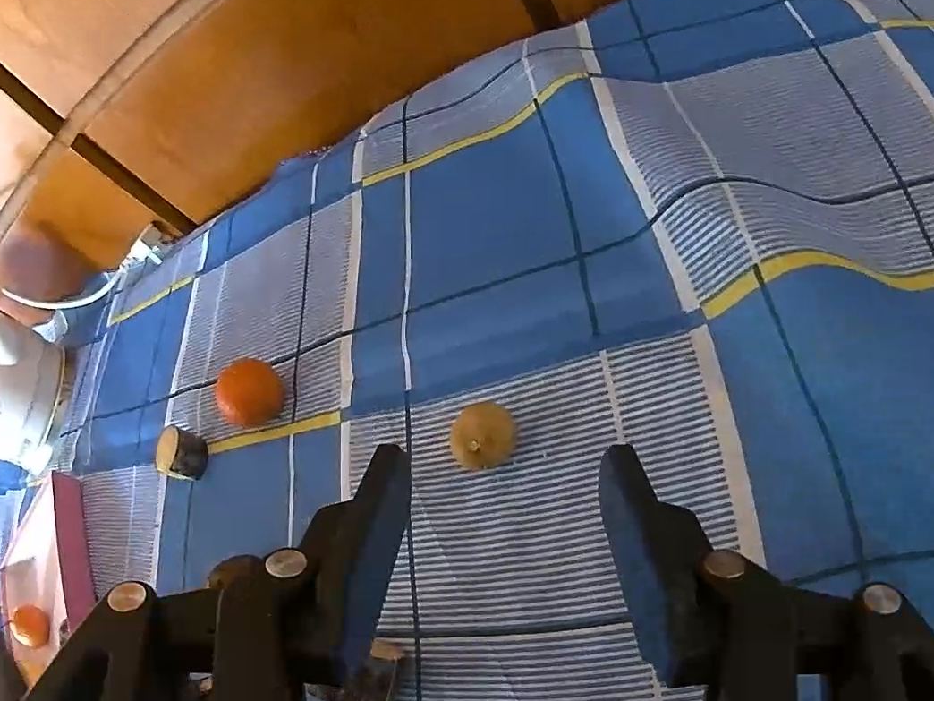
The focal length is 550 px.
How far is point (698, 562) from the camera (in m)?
0.08
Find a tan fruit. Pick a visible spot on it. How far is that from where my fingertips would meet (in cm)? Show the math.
Where the fingertips would meet: at (509, 462), depth ≈ 12.9 cm
Tan fruit: at (482, 437), depth ≈ 20.3 cm
Ahead = object depth − fingertip depth = 20.3 − 12.9 = 7.4 cm
Right of the fingertips ≈ -0.9 cm
Down from the fingertips ≈ 1.1 cm
Straight-line distance = √(ahead² + right² + down²) = √(7.4² + (-0.9)² + 1.1²) = 7.5 cm
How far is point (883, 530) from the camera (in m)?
0.14
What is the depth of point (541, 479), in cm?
20.6
